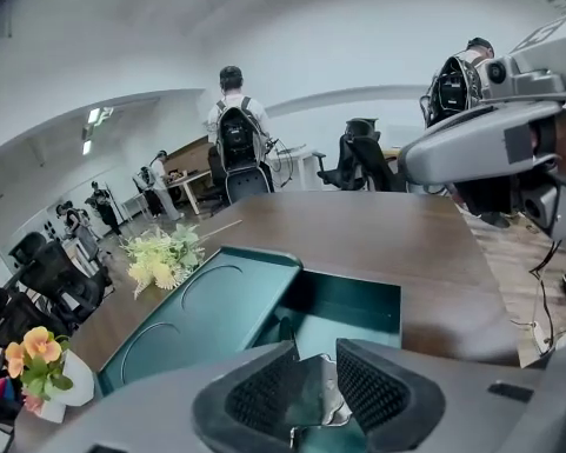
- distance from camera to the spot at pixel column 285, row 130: 255.4 cm.
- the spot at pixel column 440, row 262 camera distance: 21.9 cm.
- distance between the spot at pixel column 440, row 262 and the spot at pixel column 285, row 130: 278.7 cm.
